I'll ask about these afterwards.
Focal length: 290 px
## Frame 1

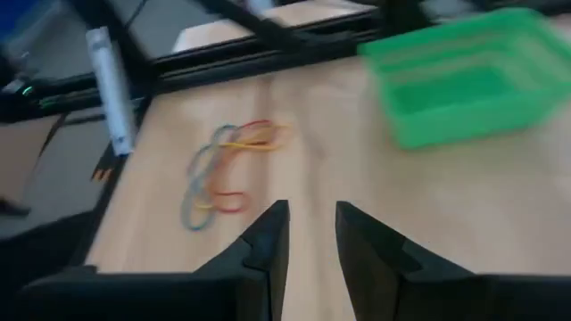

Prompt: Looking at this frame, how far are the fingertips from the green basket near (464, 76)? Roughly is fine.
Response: approximately 0.29 m

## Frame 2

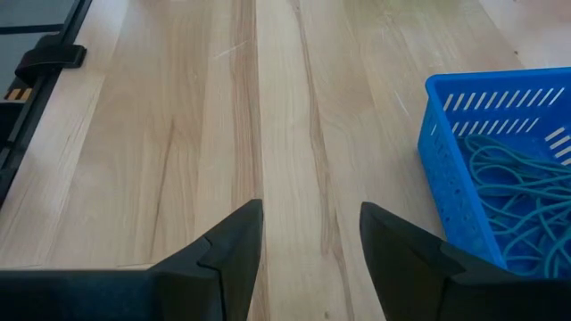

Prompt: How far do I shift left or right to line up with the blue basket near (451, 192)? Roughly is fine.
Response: right 0.08 m

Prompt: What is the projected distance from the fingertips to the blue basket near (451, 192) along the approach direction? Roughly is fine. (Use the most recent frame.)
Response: approximately 0.05 m

